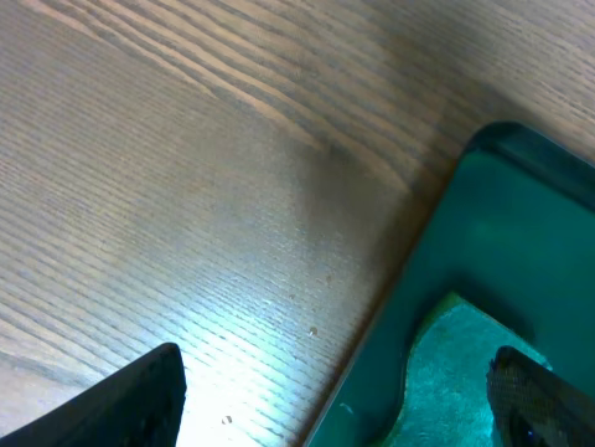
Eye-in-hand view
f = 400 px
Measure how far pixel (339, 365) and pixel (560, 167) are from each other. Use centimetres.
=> 18.7
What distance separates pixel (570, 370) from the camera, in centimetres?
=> 23.6
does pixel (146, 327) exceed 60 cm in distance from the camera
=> No
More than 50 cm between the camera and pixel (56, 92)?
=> No
